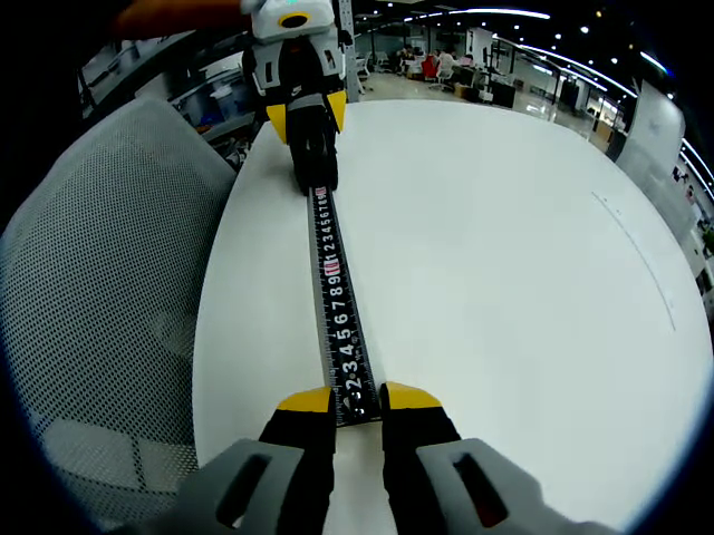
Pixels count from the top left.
distance from camera to the point at (377,164) (centimetres)	27
proximity winner the point at (452,234) vs the point at (434,370)	point at (434,370)
the point at (508,436) or the point at (215,247) nearer camera	point at (508,436)
lens-to-point at (523,289) distance (centimetres)	16
the point at (192,329) observed depth (centimetres)	18
dist the point at (192,329) to the point at (215,247) (centimetres)	8
